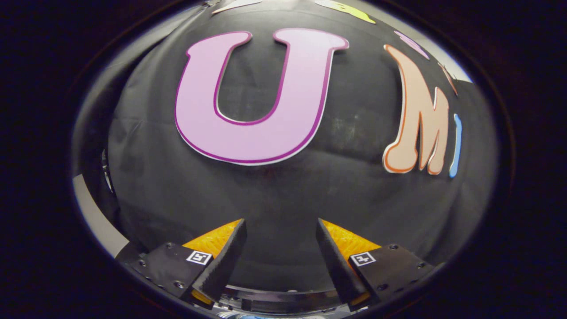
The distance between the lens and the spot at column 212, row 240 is 9 cm.
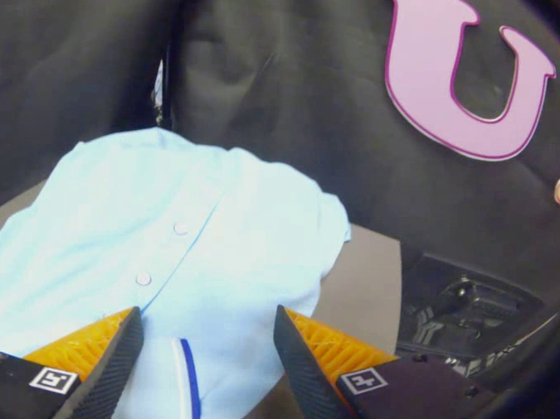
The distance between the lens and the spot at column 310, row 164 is 49 cm.
